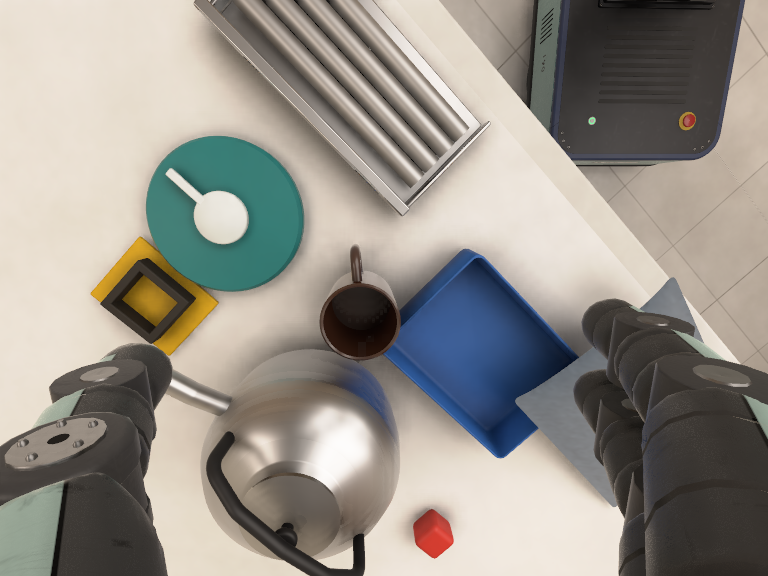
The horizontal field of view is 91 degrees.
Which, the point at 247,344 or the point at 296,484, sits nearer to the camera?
the point at 296,484

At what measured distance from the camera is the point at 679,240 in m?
1.397

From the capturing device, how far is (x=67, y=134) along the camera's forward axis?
42.9 centimetres

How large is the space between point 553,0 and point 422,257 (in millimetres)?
1009

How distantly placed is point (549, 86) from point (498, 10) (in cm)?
36.1

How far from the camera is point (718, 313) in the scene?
57.89 inches

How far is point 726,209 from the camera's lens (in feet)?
4.522

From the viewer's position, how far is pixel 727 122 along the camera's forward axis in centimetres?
130.9

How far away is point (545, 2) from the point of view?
42.29 inches

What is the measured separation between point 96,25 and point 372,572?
79.7 centimetres

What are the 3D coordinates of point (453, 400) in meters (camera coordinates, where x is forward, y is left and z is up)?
(0.520, -0.095, -0.154)

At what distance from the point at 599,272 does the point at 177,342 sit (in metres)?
0.551

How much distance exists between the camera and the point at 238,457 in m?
0.358

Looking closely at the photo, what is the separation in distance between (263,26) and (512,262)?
380 millimetres

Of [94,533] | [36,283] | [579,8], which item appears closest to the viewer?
[94,533]

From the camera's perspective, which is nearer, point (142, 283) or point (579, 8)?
point (142, 283)

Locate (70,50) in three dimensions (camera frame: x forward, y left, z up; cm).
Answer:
(41.0, 33.9, 25.7)

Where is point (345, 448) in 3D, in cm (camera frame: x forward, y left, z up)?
(36.2, 3.7, -15.3)

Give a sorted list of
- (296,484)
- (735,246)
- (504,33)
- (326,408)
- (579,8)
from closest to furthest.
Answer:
1. (296,484)
2. (326,408)
3. (579,8)
4. (504,33)
5. (735,246)

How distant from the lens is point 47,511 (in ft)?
0.206

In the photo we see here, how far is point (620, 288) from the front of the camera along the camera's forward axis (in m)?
0.499

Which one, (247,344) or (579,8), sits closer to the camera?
(247,344)

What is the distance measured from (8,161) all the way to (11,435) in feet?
1.174
